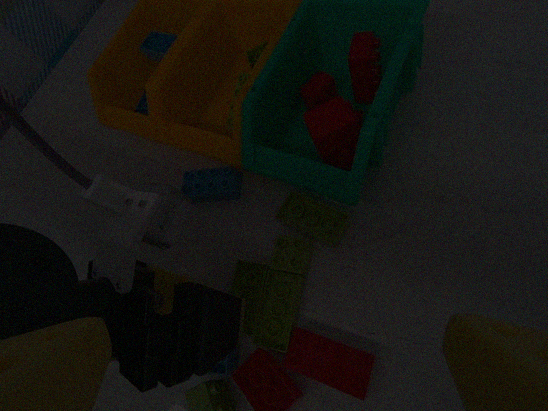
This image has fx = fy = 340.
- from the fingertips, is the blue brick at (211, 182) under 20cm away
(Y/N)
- N.
